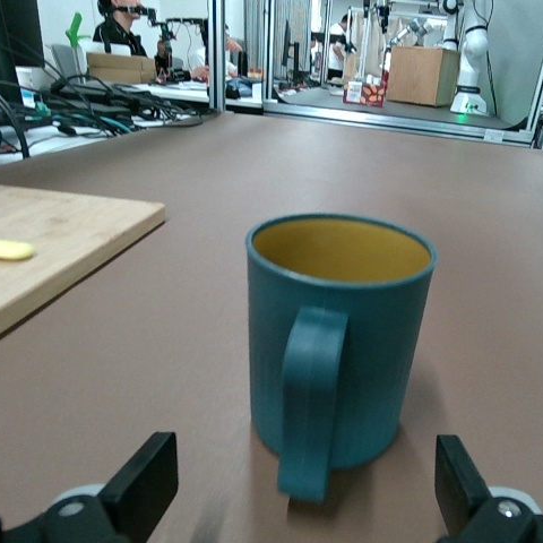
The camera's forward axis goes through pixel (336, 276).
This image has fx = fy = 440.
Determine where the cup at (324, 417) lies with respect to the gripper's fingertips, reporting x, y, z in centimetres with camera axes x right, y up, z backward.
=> 0.6, 1.4, 1.6
